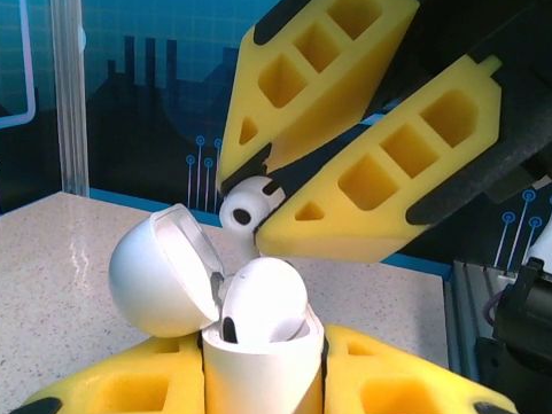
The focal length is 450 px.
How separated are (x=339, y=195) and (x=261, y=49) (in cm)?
4.0

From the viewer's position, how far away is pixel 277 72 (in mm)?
110

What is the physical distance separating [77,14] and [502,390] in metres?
0.847

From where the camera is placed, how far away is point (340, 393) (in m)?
0.065

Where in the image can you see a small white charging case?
(262, 384)

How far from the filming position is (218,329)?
7.5 centimetres

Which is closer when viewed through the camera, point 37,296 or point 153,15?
point 37,296

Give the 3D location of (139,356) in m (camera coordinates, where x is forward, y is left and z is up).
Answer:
(0.073, 0.022, -0.024)

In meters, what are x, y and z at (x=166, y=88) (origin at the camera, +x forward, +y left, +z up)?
(0.786, 0.195, 0.212)

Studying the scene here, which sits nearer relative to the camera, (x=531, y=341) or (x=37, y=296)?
(x=531, y=341)

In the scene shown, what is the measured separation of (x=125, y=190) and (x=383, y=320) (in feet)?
1.876

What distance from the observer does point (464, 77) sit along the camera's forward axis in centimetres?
9.6

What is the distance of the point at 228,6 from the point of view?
70.5 centimetres

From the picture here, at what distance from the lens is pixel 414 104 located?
0.321ft

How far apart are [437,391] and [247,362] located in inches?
1.09

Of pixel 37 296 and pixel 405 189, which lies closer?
pixel 405 189

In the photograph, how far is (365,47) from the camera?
3.99 inches

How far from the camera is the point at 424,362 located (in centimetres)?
7.3
